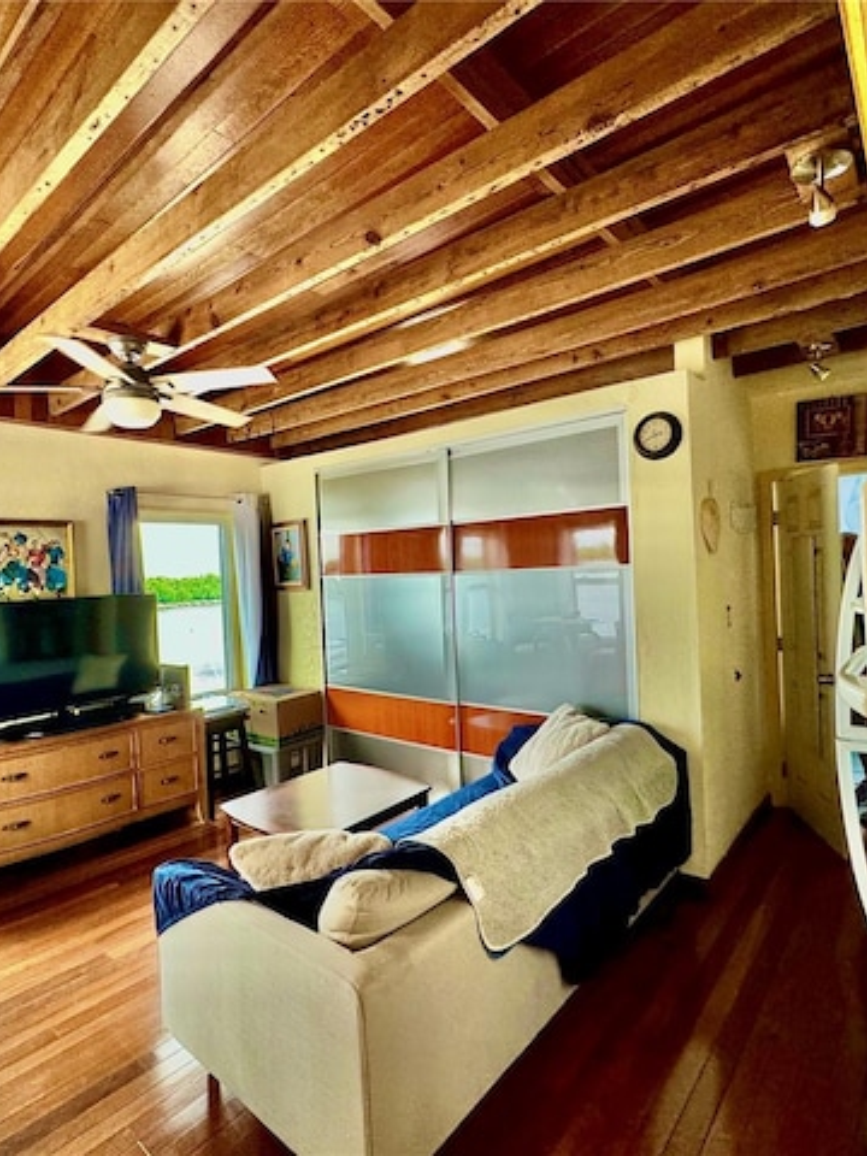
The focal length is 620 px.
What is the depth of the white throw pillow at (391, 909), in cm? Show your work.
Opposite edges: (323, 937), (434, 873)
Actual size ≈ 31.7 cm
Apparent size = √((434 − 323)² + (937 − 873)²) = 128 px
Depth = focal length × actual size / apparent size = 620 × 31.7 / 128 = 153.5 cm
